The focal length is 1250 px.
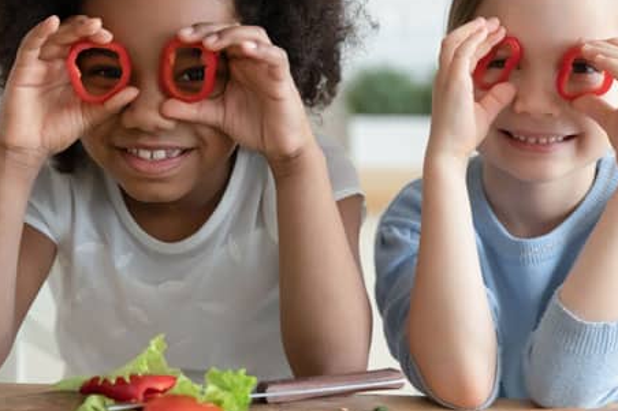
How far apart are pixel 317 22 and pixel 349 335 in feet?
1.44

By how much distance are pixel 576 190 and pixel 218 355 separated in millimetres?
497

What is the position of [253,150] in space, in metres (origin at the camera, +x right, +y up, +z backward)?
(-0.07, 0.07, -1.55)

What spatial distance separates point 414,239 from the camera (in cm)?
146

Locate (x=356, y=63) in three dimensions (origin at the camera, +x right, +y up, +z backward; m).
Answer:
(0.13, 0.39, -3.42)

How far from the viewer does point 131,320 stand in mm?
1632

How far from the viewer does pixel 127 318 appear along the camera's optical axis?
163cm

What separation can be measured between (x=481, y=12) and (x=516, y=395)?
0.44 m

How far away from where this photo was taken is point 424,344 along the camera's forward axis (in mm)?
1250

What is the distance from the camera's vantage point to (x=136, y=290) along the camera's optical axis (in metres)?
1.62

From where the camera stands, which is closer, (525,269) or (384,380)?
(384,380)

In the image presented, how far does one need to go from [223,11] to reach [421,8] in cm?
207

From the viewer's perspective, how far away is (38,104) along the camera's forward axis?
4.69 feet

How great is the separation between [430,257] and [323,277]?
0.62 ft

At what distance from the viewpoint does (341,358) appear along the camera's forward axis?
1.41 metres

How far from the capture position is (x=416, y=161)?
320 cm

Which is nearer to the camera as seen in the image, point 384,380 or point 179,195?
point 384,380

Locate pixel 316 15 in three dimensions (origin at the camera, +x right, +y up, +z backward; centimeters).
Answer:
(1, 25, -162)

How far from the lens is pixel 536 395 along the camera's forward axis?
122 cm

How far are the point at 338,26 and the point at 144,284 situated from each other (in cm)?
43
